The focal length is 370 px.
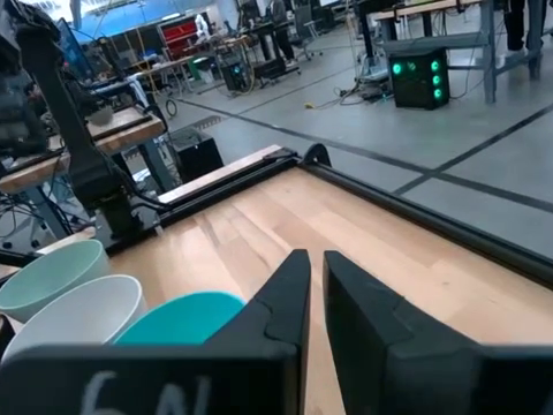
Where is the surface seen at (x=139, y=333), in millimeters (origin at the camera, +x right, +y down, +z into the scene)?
(-128, 119, 353)

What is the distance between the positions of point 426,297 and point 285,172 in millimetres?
462

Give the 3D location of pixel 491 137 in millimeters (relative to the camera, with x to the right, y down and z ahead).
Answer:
(1495, -485, 2540)

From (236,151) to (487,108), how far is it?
7.205 feet

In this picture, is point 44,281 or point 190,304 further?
point 44,281

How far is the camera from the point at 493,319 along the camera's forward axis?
32.7cm

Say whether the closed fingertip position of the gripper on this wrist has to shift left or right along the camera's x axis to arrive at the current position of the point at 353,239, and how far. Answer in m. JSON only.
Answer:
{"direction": "right", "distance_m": 0.092}

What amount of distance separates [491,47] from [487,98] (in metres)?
0.407

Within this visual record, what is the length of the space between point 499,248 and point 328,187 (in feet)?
1.063

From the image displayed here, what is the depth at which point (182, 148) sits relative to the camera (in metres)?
2.140

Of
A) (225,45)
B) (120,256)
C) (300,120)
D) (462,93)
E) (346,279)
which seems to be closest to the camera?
(346,279)

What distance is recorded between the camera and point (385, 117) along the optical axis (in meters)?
3.489

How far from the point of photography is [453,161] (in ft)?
7.892

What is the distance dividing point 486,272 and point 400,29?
4036 millimetres

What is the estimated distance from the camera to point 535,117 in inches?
103.65

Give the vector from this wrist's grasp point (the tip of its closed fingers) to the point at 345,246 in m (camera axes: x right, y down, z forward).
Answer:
(0.079, 0.033, 0.385)

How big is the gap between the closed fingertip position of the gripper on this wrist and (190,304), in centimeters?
28.2

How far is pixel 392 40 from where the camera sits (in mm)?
3591

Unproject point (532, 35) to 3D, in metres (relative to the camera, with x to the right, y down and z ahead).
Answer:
(2.399, -1.610, 3.386)

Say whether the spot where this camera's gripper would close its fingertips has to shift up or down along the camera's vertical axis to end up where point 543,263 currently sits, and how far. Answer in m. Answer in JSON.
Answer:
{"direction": "down", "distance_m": 0.036}

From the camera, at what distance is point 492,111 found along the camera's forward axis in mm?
2913

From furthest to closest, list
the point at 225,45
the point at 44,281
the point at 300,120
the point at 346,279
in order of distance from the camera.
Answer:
the point at 225,45 > the point at 300,120 > the point at 44,281 > the point at 346,279

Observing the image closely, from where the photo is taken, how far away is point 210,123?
15.517 feet

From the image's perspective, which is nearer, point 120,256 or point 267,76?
point 120,256

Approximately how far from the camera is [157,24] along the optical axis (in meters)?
4.511

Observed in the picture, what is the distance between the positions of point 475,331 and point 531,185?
6.652 feet

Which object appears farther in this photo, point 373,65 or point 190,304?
point 373,65
